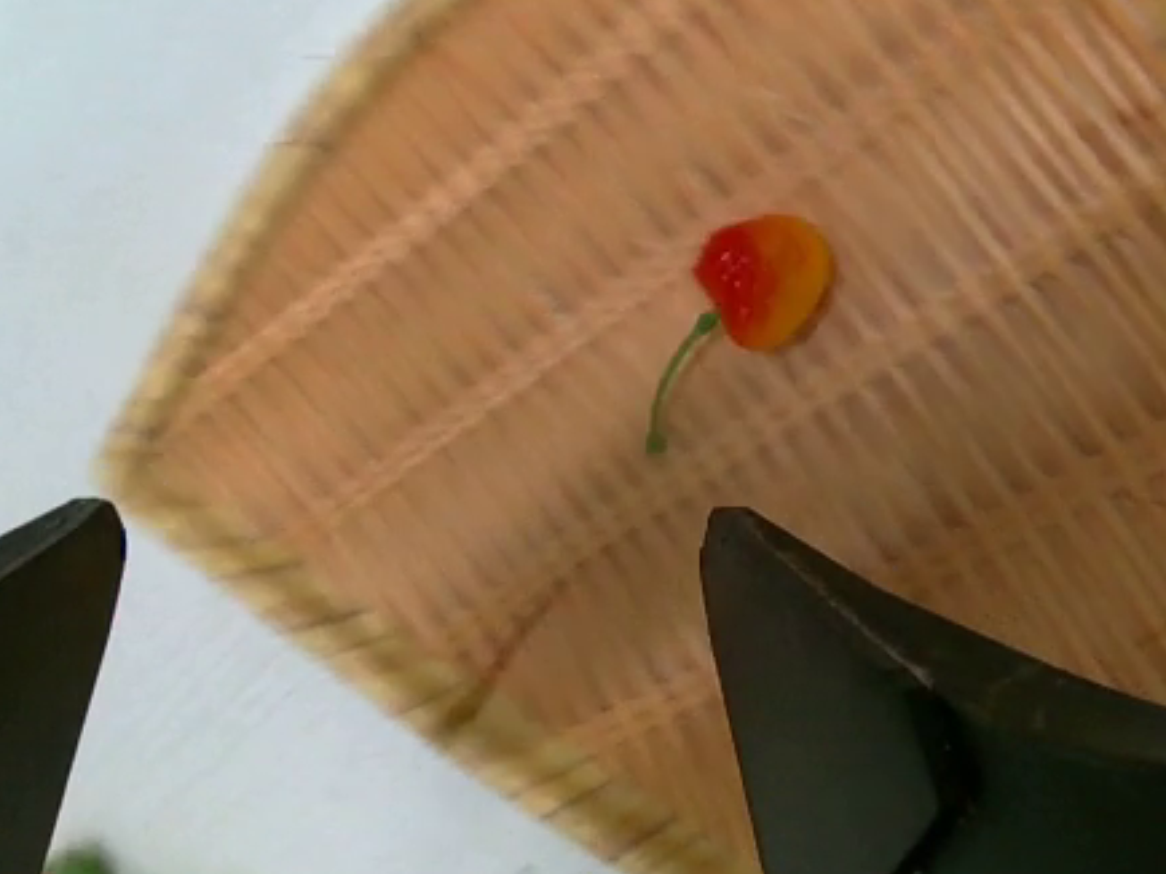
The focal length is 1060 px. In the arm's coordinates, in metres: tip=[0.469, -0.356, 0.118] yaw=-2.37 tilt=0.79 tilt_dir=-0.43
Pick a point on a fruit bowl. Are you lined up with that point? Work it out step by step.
Fruit bowl: pixel (491, 269)
Where the gripper would land if lowered vertically: (553, 431)
Error right in the picture ≈ -0.013 m
Error up in the picture ≈ 0.034 m
Picture right, in the arm's axes = (cos(yaw), sin(yaw)) = (cos(-2.37), sin(-2.37)) = (-0.717, -0.697)
Picture up, in the arm's axes = (-sin(yaw), cos(yaw)) = (0.697, -0.717)
Move = error right × picture right + error up × picture up = -0.013 × (-0.717, -0.697) + 0.034 × (0.697, -0.717) = (0.033, -0.015) m
Goal = tip + move = (0.469, -0.356) + (0.033, -0.015) = (0.502, -0.371) m
Distance to move = √(0.033² + (-0.015)²) = 0.036 m
Lined up (within 0.02 m)? 0.036 ≥ 0.02, so no
